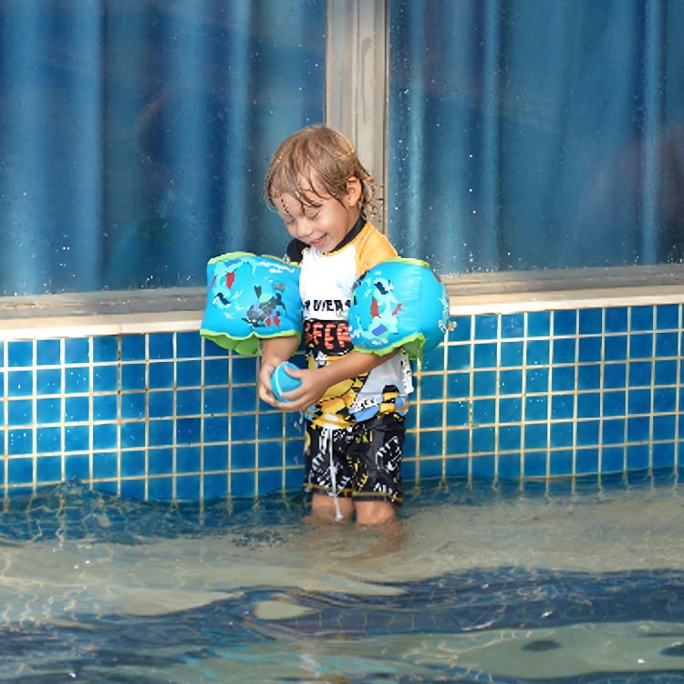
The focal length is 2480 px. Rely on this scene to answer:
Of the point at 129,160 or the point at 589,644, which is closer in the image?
the point at 589,644

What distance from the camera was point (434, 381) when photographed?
857 centimetres

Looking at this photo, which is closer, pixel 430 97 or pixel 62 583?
pixel 62 583

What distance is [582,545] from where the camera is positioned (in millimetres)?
7856

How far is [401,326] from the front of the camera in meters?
7.22

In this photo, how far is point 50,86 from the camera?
7937mm

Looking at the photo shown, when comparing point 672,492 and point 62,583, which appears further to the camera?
point 672,492

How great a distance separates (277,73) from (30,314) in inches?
45.5

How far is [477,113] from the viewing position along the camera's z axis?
8699mm

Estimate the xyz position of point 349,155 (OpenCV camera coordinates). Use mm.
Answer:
(23, -554, 7357)

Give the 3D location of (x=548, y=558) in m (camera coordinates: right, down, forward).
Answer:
(0.64, 0.67, 7.65)

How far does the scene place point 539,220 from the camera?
9016 millimetres

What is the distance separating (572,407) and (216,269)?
171 cm

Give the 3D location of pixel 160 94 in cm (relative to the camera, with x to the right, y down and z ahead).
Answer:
(-60, -81, 815)

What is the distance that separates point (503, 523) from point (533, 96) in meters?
1.59

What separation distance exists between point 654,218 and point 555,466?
1.05 metres

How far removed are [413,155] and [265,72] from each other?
0.65m

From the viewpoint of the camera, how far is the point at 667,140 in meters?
9.12

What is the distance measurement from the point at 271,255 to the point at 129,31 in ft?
3.01

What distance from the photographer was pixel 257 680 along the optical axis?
20.1ft

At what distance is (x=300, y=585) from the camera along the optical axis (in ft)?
23.6
